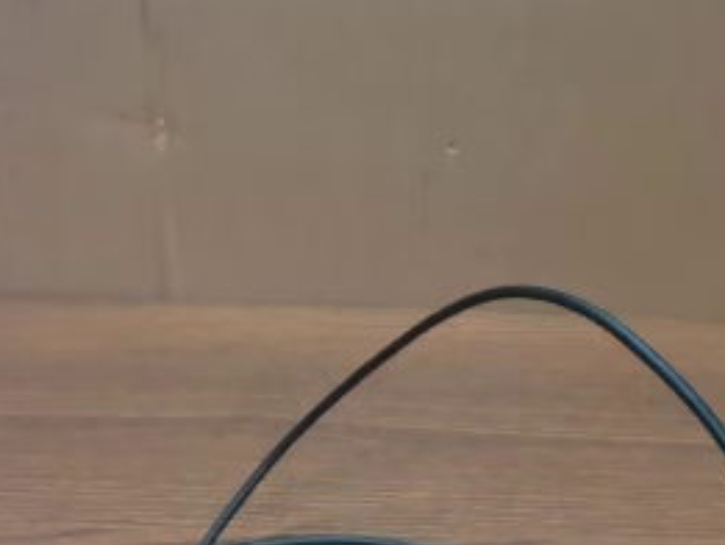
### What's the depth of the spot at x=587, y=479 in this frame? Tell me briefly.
The camera is separated from the spot at x=587, y=479 by 436mm.

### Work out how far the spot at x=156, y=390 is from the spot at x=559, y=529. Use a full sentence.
The direct distance between the spot at x=156, y=390 and the spot at x=559, y=529 works out to 248mm.

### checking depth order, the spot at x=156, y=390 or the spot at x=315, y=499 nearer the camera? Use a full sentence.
In this photo, of the spot at x=156, y=390 and the spot at x=315, y=499, the one closer to the camera is the spot at x=315, y=499.

